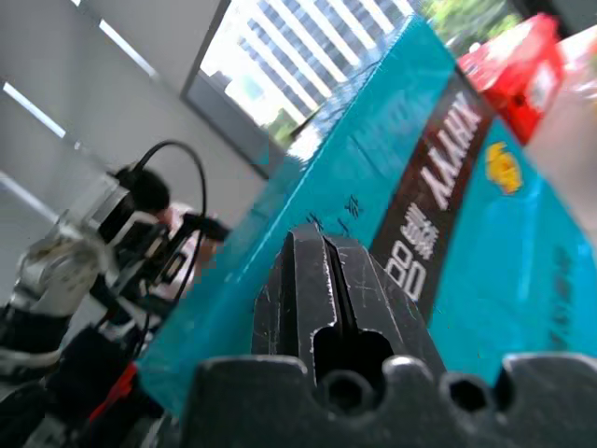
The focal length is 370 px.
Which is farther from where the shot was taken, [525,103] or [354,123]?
[525,103]

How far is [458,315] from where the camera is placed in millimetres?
147

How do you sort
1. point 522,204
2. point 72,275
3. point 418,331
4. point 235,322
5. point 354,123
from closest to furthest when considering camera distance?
point 418,331
point 235,322
point 354,123
point 522,204
point 72,275

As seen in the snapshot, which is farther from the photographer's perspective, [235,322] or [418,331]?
[235,322]

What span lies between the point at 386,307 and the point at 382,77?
4.93 inches

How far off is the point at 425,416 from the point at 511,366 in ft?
0.06

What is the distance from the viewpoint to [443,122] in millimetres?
182

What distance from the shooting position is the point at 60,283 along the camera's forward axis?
34.2 cm

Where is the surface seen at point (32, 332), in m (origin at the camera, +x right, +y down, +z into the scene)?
(-0.250, 0.105, 0.345)

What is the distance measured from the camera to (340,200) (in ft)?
0.43

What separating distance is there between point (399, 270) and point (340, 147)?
51mm

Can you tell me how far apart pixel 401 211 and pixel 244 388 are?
0.11 meters

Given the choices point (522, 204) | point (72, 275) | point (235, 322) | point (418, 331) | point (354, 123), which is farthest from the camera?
point (72, 275)

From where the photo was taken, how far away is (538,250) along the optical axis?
196 millimetres

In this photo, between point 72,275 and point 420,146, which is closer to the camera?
point 420,146

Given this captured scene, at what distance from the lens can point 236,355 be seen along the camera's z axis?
0.316 ft

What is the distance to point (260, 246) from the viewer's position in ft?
0.35

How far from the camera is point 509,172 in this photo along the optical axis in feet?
0.68

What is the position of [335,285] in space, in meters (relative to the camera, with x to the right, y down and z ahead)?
(0.008, 0.012, 0.072)

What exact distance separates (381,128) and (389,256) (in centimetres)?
5.4

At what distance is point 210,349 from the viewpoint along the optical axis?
0.10 metres

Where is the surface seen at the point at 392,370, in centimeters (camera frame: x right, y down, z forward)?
(1.6, 2.4, 6.0)

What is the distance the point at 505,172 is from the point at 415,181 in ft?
0.26
